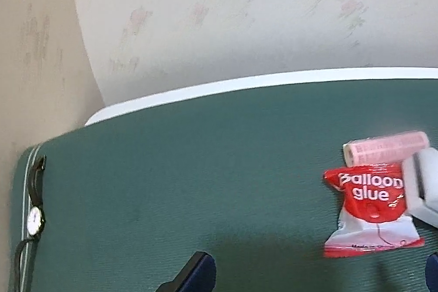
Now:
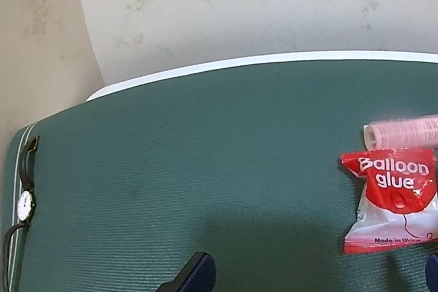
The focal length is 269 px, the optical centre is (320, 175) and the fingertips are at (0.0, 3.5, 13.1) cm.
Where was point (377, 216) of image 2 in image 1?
[354, 225]
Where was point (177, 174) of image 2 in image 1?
[173, 193]
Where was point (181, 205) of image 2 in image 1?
[178, 220]
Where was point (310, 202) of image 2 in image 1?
[293, 214]
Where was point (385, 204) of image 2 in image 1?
[361, 215]
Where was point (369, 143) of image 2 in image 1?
[349, 160]
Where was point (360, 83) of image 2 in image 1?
[342, 103]
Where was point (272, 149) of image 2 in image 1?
[260, 167]
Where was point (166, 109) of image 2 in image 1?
[163, 133]
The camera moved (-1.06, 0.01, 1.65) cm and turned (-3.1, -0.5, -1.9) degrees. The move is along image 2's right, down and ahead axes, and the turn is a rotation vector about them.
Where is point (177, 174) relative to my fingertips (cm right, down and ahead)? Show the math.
Match in image 1: (173, 193)
Lens distortion: too large to triangulate
Depth by eye ≈ 17.1 cm
Right of the camera ≈ -10.2 cm
Down from the camera ≈ 0.0 cm
Offset = (right, down, depth) - fingertips = (-10.2, 0.0, 17.1) - (0.0, 3.5, 13.1) = (-10.2, -3.5, 4.0) cm
Would closing now pinch that exact spot? no
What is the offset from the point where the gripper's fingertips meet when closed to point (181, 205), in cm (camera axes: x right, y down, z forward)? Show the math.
Match in image 1: (178, 220)
Lens distortion: too large to triangulate
Depth by eye ≈ 16.1 cm
Right of the camera ≈ -9.2 cm
Down from the camera ≈ 2.0 cm
Offset = (right, down, depth) - fingertips = (-9.2, 2.0, 16.1) - (0.0, 3.5, 13.1) = (-9.2, -1.5, 3.0) cm
Would closing now pinch that exact spot? no
